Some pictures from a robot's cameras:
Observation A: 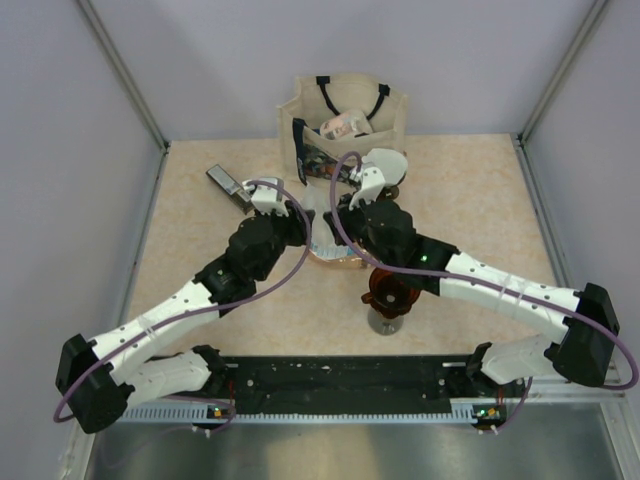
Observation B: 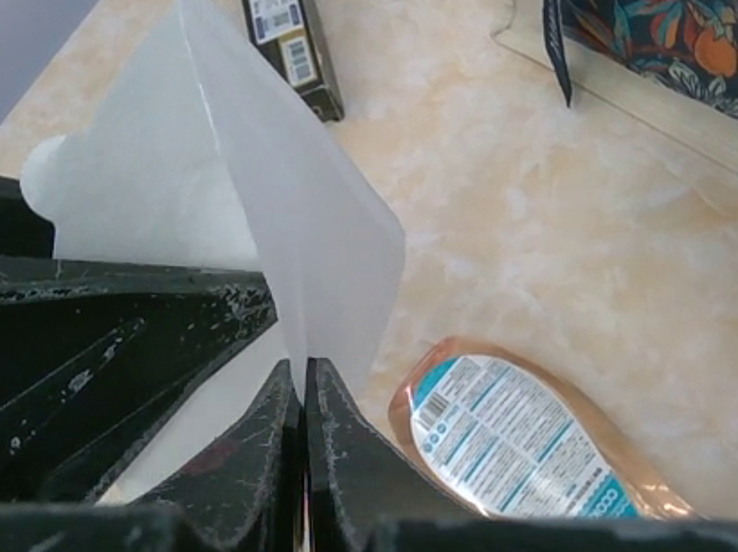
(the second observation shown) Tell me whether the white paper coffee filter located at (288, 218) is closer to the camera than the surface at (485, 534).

No

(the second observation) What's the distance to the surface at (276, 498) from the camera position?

It's 78mm away.

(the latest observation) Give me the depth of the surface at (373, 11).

The depth is 558mm.

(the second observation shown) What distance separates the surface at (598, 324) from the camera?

408mm.

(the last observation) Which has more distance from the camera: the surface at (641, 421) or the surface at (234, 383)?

The more distant is the surface at (641, 421).

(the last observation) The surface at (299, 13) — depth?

I'd say 517mm.

